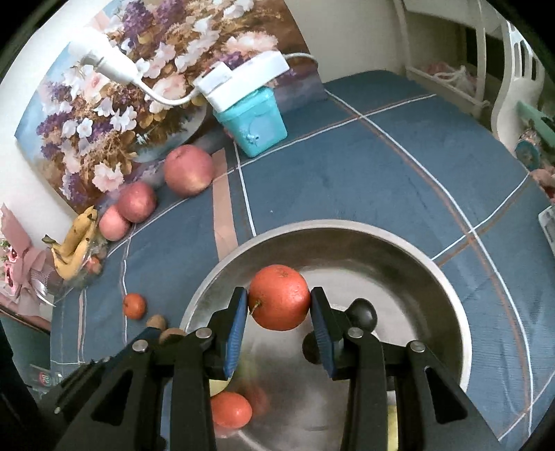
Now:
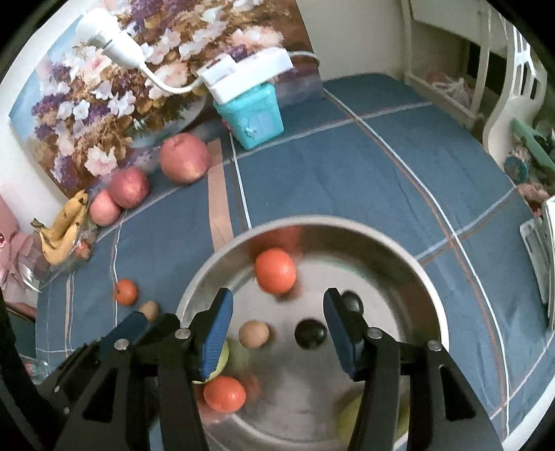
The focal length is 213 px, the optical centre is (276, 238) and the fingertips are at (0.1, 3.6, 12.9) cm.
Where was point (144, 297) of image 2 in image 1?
[152, 310]
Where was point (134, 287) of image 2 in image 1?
[142, 300]
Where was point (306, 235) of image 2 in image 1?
[312, 240]
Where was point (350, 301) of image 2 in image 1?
[362, 310]
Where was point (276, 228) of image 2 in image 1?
[280, 234]
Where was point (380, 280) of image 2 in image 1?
[393, 284]
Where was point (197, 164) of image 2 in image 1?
[200, 175]
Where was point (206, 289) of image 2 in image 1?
[210, 300]
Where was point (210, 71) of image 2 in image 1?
[205, 80]
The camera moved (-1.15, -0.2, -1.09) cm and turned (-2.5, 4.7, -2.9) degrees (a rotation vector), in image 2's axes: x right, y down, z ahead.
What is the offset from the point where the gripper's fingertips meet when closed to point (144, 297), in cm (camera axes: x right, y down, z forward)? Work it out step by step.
Match in image 1: (152, 310)
Lens distortion: large, but it has little effect on this depth
With the camera's turn undone = (152, 310) rotated by (2.5, -4.7, 2.9) degrees = (126, 296)
Shift in x = 126 - 144 = -18 px
Pixels from centre = 126 - 276 = -150 px
Depth = (focal length * move right - pixels from centre * move ahead) / shift = (213 * (-1.15) - (-150) * (-1.09)) / (-18) = (-244.95 - 163.5) / (-18) = -408.45 / (-18) = 22.7 cm
Right of the camera ≈ -16.9 cm
Down from the camera ≈ 7.6 cm
Offset = (right, down, depth) - fingertips = (-16.9, 7.6, 22.7) - (0.1, 3.6, 12.9) = (-17.0, 4.0, 9.8) cm
If I closed now, would that point be between the fingertips? no
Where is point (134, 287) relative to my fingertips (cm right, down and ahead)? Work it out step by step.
Match in image 1: (142, 300)
Lens distortion: large, but it has little effect on this depth
With the camera's turn undone = (142, 300) rotated by (2.5, -4.7, 2.9) degrees = (115, 286)
Shift in x = 115 - 134 = -19 px
Pixels from centre = 115 - 276 = -161 px
Depth = (focal length * move right - pixels from centre * move ahead) / shift = (213 * (-1.15) - (-161) * (-1.09)) / (-19) = (-244.95 - 175.49) / (-19) = -420.44 / (-19) = 22.1 cm
Right of the camera ≈ -18.1 cm
Down from the camera ≈ 6.3 cm
Offset = (right, down, depth) - fingertips = (-18.1, 6.3, 22.1) - (0.1, 3.6, 12.9) = (-18.2, 2.7, 9.2) cm
If I closed now, would that point be between the fingertips? no
